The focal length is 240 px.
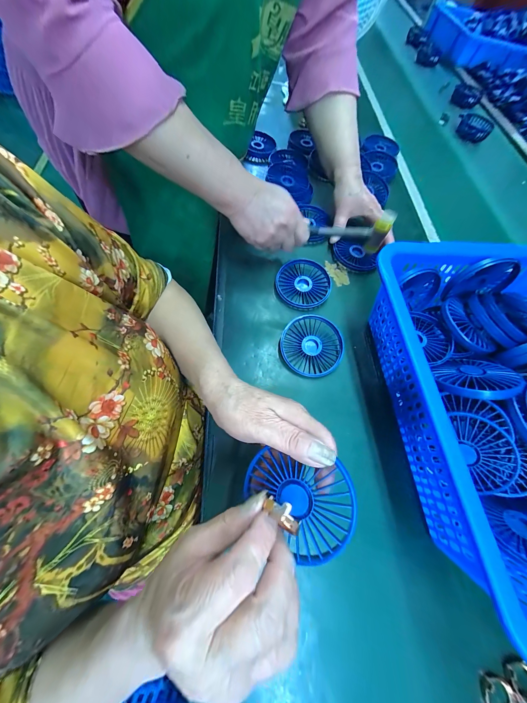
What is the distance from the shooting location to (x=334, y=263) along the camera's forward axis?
1.424 feet

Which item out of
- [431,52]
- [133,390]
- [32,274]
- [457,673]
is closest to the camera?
[32,274]

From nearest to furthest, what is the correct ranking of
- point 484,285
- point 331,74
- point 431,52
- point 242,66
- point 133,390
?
1. point 133,390
2. point 242,66
3. point 484,285
4. point 331,74
5. point 431,52

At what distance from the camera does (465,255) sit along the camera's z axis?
313 millimetres

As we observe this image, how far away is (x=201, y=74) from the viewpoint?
1.009 feet

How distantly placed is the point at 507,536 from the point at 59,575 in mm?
403

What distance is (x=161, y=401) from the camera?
0.23 m

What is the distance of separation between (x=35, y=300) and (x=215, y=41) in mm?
356

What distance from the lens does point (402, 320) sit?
248 millimetres

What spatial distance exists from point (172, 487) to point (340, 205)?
1.705ft

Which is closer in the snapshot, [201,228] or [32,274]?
[32,274]

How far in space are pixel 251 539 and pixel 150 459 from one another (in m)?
0.13

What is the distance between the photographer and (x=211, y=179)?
0.30m

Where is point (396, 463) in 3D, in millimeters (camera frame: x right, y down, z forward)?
(170, 143, 305)

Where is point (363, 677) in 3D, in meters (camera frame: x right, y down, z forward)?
(0.093, 0.305, 0.222)

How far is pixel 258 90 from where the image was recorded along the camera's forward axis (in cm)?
34.8

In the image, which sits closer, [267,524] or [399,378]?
[267,524]

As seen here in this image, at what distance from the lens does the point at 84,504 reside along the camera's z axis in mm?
174

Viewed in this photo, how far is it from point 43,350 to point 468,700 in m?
0.47

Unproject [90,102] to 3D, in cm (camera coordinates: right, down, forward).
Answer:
(-17.3, -24.9, 23.8)

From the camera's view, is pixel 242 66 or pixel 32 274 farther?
pixel 242 66

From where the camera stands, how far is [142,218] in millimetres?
456

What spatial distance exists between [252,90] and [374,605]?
66.2cm
